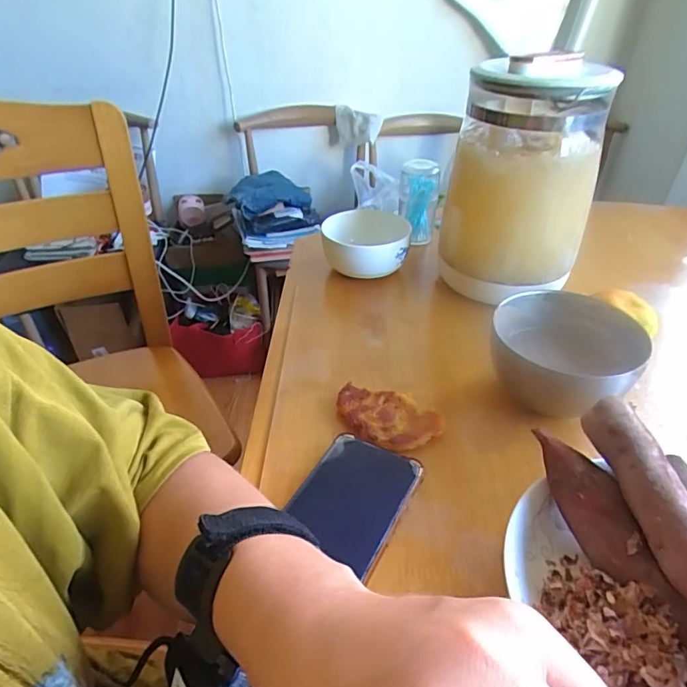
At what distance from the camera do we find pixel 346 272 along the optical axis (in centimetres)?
58.9

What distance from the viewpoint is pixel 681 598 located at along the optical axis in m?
0.241

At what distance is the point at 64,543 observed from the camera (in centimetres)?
23.6

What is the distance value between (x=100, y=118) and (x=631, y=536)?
3.053 ft

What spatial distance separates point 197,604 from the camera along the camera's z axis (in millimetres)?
211

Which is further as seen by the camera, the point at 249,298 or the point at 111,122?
the point at 249,298

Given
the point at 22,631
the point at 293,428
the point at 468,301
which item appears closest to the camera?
the point at 22,631

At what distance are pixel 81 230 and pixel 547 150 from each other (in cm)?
82.4

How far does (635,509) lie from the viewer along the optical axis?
262 millimetres

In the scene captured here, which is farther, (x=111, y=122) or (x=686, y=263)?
(x=111, y=122)

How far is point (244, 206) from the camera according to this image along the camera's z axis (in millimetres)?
1348

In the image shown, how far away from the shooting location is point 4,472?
8.13 inches

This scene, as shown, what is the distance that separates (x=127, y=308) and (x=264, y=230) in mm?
488

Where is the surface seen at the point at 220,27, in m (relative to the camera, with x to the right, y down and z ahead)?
(-0.383, -0.988, 1.543)

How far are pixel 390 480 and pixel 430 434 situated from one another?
5.9cm

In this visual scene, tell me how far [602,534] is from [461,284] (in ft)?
1.046

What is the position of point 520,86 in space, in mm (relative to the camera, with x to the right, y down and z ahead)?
(144, -209, 397)

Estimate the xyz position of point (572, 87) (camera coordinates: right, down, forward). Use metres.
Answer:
(0.185, -0.206, 0.393)

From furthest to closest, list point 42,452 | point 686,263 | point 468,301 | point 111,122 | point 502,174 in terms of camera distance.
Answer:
point 111,122
point 686,263
point 468,301
point 502,174
point 42,452

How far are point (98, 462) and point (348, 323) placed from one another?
316 millimetres

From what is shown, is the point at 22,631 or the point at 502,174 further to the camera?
the point at 502,174

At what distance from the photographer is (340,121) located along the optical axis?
1.522 metres

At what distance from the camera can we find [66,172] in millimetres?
833
